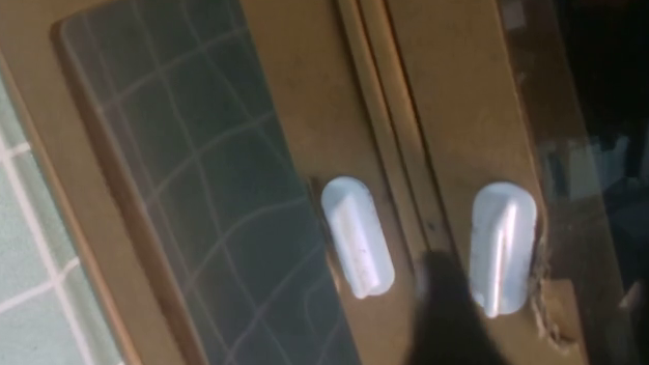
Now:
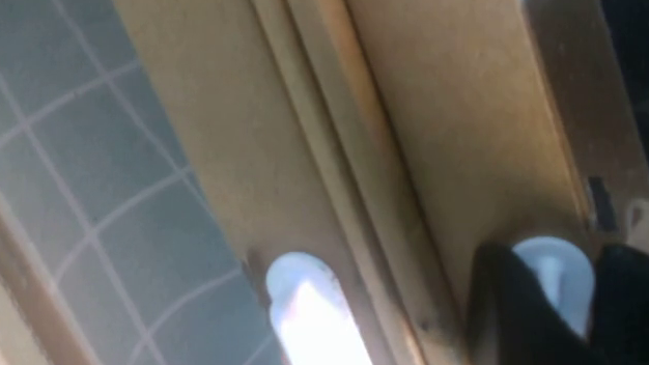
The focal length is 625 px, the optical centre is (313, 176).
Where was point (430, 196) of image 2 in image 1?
[432, 145]
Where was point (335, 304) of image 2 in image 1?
[367, 214]
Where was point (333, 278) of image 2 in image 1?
[369, 194]
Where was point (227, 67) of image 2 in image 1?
[310, 59]
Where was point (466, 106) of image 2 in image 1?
[456, 89]
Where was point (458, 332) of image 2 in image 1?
[445, 232]
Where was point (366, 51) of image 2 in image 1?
[398, 53]
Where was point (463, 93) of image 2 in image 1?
[456, 82]
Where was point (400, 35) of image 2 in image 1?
[419, 45]
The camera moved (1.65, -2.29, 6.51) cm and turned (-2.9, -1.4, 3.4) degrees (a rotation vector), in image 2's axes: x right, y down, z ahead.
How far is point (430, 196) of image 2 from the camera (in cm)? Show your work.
In image 1: (432, 145)
Lens distortion: small
Corrected for the turn = (432, 145) rotated by (2.9, 1.4, -3.4) degrees = (445, 105)
Disparity in y = 105 - 196 = -91 px
Pixels from centre = 105 - 176 = -71 px
Depth = (focal length × move down - pixels from centre × move ahead) / disparity = (625 × (-2.29) - (-71) × 6.51) / (-91) = (-1431.25 - (-462.21)) / (-91) = -969.04 / (-91) = 10.6 cm
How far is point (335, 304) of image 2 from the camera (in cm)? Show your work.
In image 1: (367, 214)
Lens distortion: small
Corrected for the turn = (367, 214) rotated by (2.9, 1.4, -3.4) degrees = (384, 179)
Disparity in y = 179 - 304 = -125 px
Pixels from centre = 179 - 176 = 3 px
Depth = (focal length × move down - pixels from centre × move ahead) / disparity = (625 × (-2.29) - 3 × 6.51) / (-125) = (-1431.25 - 19.53) / (-125) = -1450.78 / (-125) = 11.6 cm
